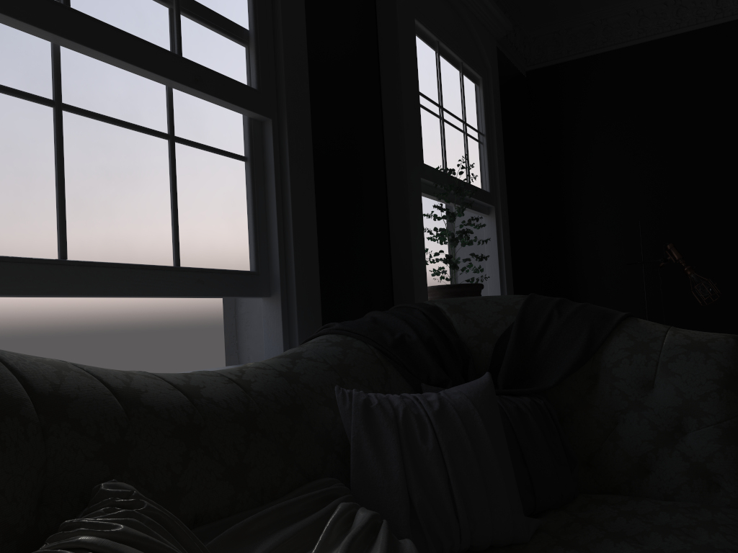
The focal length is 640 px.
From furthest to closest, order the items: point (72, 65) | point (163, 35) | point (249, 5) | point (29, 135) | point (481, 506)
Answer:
point (249, 5)
point (163, 35)
point (72, 65)
point (29, 135)
point (481, 506)

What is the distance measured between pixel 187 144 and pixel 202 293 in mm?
533

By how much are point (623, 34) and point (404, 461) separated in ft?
18.9

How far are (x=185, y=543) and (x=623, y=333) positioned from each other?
1782 millimetres

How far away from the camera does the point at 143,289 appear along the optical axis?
202 cm

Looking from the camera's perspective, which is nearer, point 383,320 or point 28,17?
point 28,17

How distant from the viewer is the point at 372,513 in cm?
128

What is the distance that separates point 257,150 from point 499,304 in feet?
3.73

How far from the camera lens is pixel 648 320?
19.5ft

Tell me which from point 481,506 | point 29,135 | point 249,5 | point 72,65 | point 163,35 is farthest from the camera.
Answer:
point 249,5

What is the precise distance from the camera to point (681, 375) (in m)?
2.11

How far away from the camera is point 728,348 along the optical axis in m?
2.12

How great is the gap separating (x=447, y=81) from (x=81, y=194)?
3.09 meters

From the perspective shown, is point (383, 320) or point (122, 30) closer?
point (122, 30)

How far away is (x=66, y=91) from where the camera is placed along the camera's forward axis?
187cm

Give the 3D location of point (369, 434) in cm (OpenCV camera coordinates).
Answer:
(0, 37, 163)

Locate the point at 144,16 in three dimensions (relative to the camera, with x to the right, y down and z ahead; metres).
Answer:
(-0.73, -0.89, 2.08)

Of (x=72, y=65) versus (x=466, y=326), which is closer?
(x=72, y=65)

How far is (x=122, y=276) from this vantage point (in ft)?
6.41

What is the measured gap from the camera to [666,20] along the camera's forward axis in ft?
19.2

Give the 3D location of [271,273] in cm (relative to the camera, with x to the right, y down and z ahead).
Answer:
(-39, -6, 257)

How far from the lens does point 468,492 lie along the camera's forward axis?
5.29 feet

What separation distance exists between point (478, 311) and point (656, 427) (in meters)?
0.71
